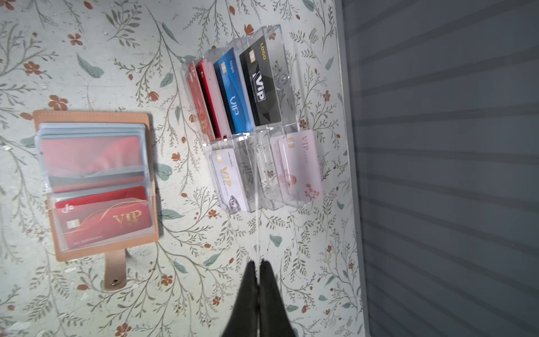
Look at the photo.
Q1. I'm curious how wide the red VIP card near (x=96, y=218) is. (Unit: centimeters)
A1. A grasp on the red VIP card near (x=96, y=218) requires a jaw opening of about 5.3 centimetres.

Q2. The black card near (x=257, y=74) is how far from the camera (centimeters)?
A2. The distance from the camera to the black card near (x=257, y=74) is 22.4 centimetres.

